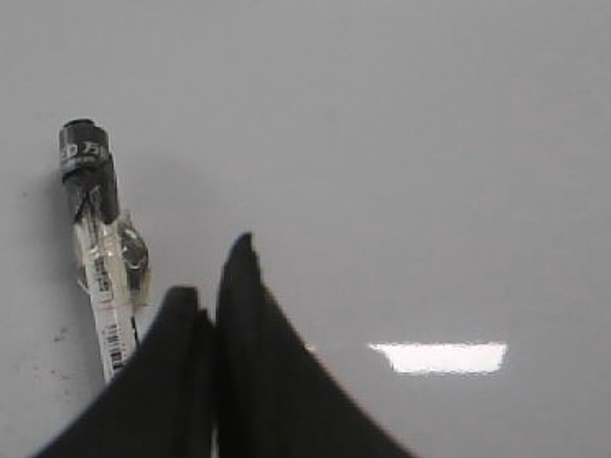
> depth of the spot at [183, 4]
Roughly 363mm.
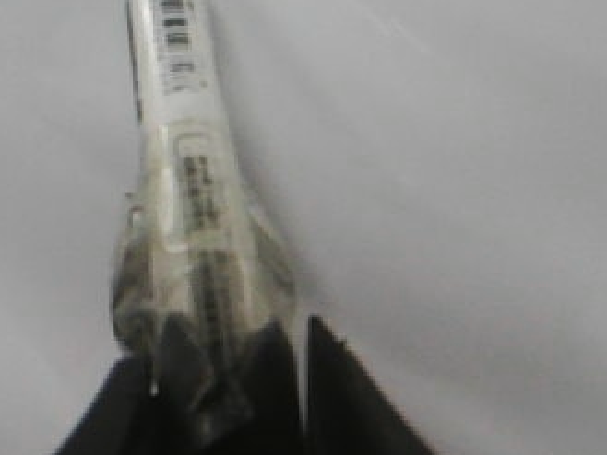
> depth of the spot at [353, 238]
Roughly 190mm.
